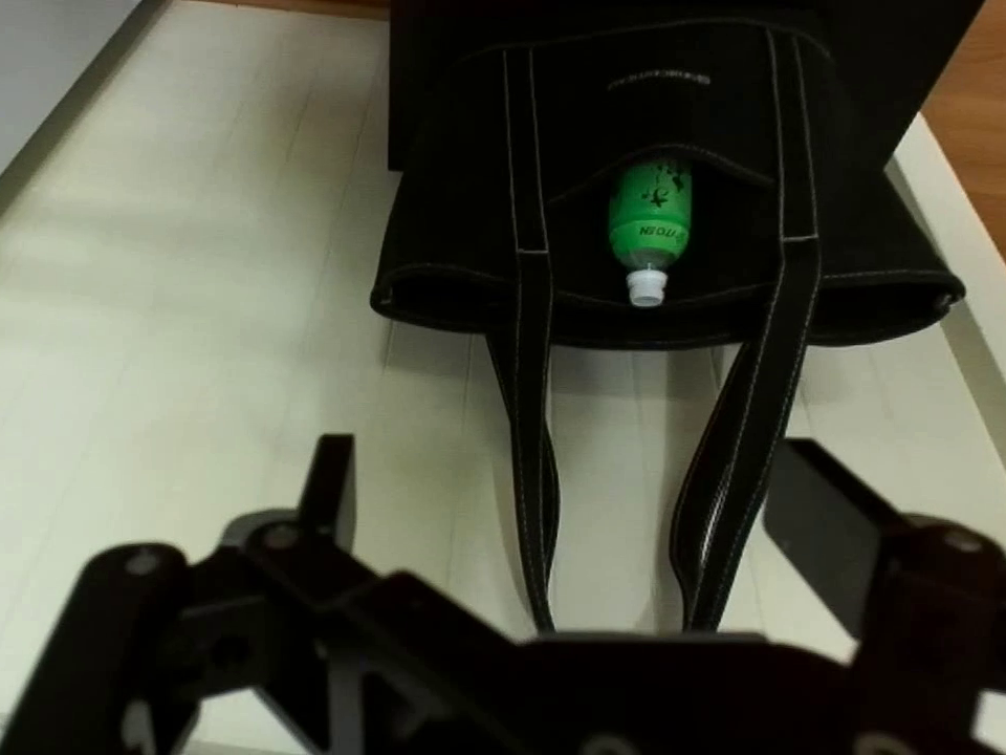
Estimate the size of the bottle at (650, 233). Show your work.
Actual size ≈ 11.7 cm
Endpoints: (650, 159), (650, 306)
Size in the image = 306 − 159 = 147 px
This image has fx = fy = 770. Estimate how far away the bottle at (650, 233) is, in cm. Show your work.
Distance = focal length × actual size / size in the image = 770 × 11.7 / 147 = 61.3 cm
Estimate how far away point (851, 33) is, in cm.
72.7
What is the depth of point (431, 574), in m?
0.633
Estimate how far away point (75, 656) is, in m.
0.090
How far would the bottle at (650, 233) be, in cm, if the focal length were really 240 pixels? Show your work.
Distance = focal length × actual size / size in the image = 240 × 11.7 / 147 = 19.1 cm
